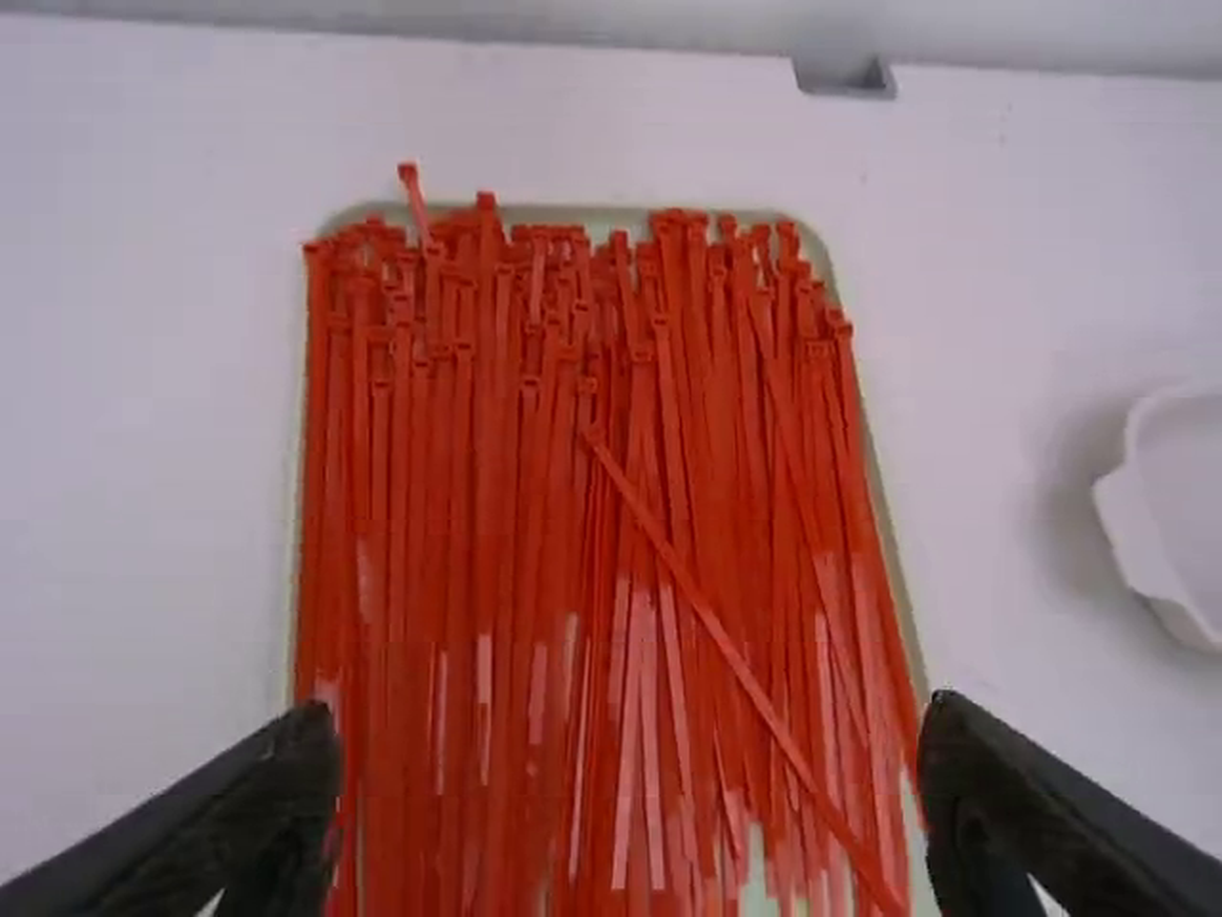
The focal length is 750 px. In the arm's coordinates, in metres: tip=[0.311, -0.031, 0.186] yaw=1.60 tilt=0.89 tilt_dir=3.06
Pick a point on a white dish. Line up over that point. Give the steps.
White dish: pixel (1177, 501)
Going straight down, the gripper lands at: (556, 780)
Offset right in the picture ≈ 0.318 m
Offset up in the picture ≈ 0.133 m
Picture right, in the arm's axes = (cos(yaw), sin(yaw)) = (cos(1.60), sin(1.60)) = (-0.029, 1.000)
Picture up, in the arm's axes = (-sin(yaw), cos(yaw)) = (-1.000, -0.029)
Move = offset right * picture right + offset up * picture up = 0.318 * (-0.029, 1.000) + 0.133 * (-1.000, -0.029) = (-0.142, 0.314) m
Target = tip + move = (0.311, -0.031) + (-0.142, 0.314) = (0.169, 0.283) m
Length of the move = sqrt((-0.142)^2 + 0.314^2) = 0.345 m
Lined up already (within 0.02 m)? 0.345 >= 0.02, so no
